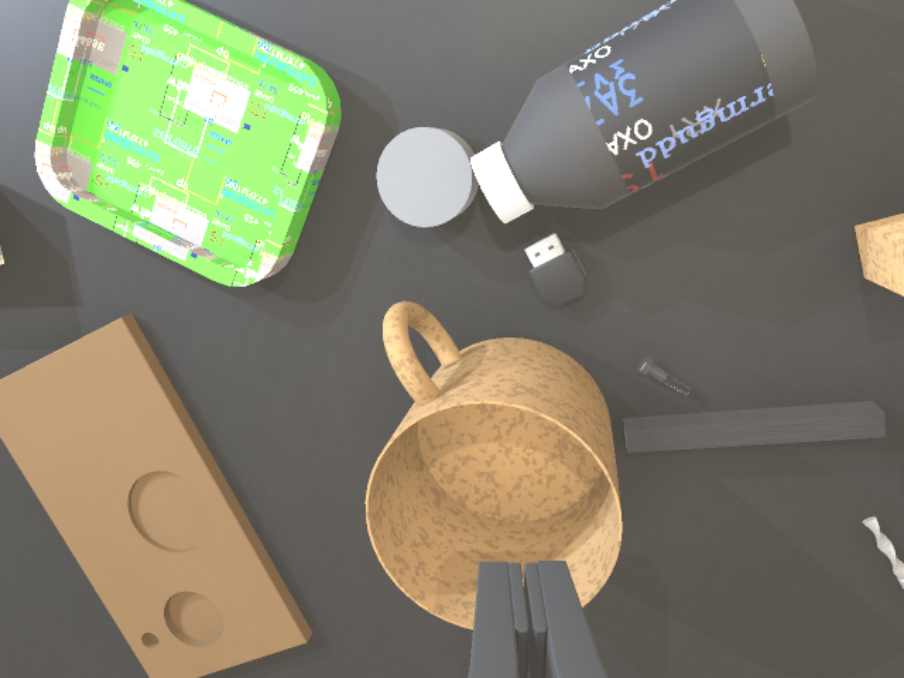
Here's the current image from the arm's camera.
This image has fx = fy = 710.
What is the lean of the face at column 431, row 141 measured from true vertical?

90°

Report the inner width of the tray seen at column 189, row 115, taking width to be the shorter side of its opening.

9.2 cm

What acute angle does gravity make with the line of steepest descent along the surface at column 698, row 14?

51°

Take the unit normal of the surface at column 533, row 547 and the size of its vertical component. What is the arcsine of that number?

1°

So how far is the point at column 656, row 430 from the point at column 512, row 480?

7.4 cm

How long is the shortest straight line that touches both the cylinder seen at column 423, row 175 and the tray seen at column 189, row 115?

2.8 cm

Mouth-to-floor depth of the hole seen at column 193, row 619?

0.5 cm

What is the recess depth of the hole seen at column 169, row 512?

0.3 cm

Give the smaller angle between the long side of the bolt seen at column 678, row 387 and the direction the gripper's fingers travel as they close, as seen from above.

32°

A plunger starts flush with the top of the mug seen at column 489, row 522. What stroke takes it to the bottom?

8.3 cm

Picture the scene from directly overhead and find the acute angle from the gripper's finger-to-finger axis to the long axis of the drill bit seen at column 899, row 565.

57°

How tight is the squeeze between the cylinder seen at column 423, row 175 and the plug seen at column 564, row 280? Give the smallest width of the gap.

3.2 cm

